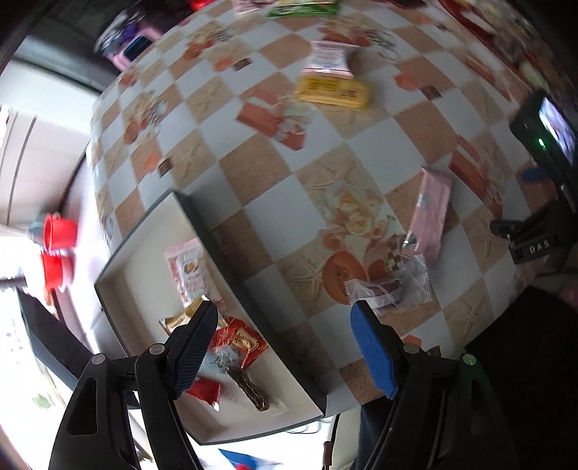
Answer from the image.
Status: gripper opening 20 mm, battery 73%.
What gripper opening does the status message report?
20 mm
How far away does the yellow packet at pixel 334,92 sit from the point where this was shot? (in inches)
7.5 in
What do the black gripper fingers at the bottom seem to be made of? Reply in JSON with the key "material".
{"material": "plastic"}
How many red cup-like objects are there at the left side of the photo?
Two
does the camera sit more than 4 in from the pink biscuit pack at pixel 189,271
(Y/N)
Y
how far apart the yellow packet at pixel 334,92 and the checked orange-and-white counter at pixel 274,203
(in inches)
5.4 in
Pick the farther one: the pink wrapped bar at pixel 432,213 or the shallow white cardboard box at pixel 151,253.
The shallow white cardboard box
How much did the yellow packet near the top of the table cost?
I can't tell its price from the photo.
